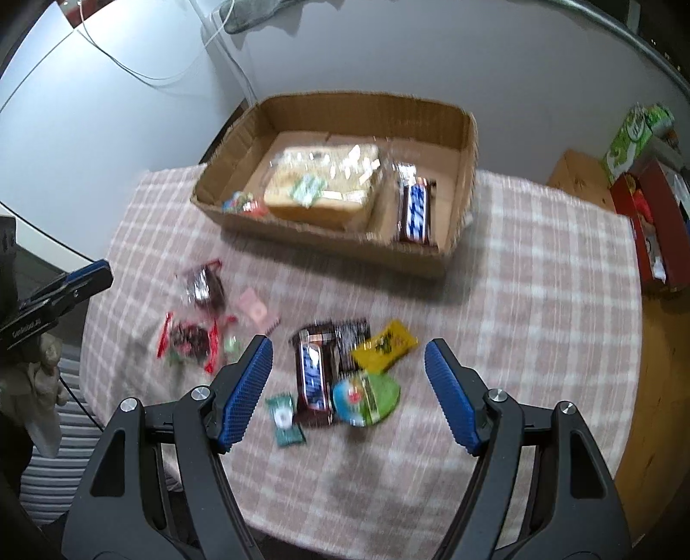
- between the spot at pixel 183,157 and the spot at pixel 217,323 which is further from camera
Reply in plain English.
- When the spot at pixel 183,157 and the spot at pixel 217,323 are compared by camera distance, the farther is the spot at pixel 183,157.
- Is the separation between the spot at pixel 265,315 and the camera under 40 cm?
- yes
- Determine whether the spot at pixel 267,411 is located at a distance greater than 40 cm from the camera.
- no
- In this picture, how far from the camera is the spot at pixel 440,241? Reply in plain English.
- The distance from the camera to the spot at pixel 440,241 comes out to 22.6 cm.
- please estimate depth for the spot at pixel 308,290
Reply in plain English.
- The camera sees the spot at pixel 308,290 at a depth of 24.1 cm.
